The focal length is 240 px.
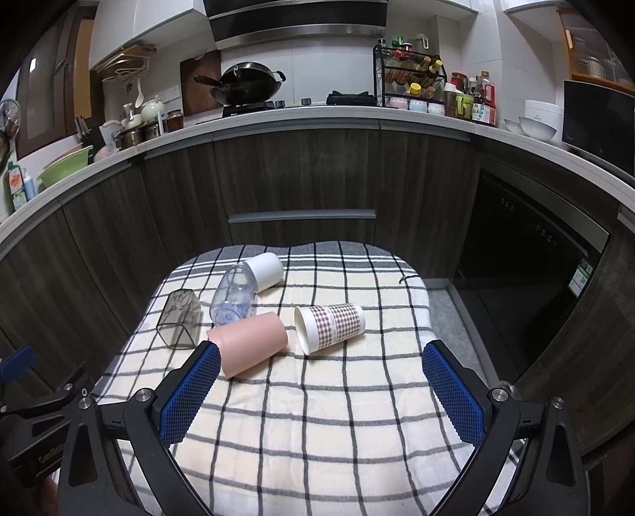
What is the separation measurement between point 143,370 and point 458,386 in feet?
1.431

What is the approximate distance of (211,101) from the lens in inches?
40.42

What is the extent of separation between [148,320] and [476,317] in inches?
41.27

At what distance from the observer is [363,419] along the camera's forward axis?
26.1cm

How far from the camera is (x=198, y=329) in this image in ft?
1.263

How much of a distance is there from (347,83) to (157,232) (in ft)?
3.964

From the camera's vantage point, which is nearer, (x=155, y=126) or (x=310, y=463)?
(x=310, y=463)

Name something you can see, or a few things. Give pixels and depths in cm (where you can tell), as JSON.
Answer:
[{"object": "spice rack", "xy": [408, 79], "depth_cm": 87.1}, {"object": "clear cup", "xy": [232, 298]}, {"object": "plaid paper cup", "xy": [331, 325], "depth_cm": 32.6}, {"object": "white cup", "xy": [264, 269], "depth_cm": 43.6}, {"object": "wok", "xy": [246, 85], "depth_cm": 72.5}, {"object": "checked cloth", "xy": [317, 416], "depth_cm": 26.8}]

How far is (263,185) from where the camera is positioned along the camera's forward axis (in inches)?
32.69

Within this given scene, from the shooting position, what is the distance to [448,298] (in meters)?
1.080

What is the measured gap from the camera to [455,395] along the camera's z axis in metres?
0.073

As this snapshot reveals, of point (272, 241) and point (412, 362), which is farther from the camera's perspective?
point (272, 241)

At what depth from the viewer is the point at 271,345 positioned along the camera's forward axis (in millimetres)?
319

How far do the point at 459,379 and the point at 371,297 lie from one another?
0.369m

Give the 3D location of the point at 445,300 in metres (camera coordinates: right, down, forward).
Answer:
(0.601, 0.133, 1.077)

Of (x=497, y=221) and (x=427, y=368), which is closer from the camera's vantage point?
(x=427, y=368)

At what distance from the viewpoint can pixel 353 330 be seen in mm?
342

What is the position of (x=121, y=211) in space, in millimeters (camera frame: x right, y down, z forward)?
(-762, -233, 680)
